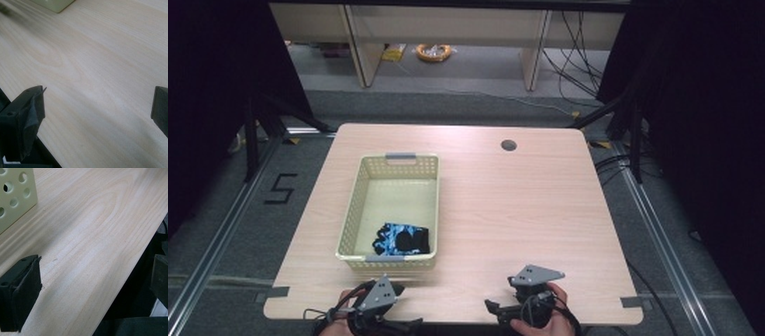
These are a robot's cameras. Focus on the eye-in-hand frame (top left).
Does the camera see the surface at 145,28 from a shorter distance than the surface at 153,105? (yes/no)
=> no
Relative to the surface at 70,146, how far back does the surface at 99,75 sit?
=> 27 mm
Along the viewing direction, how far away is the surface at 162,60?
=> 147 mm
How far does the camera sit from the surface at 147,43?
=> 160 mm
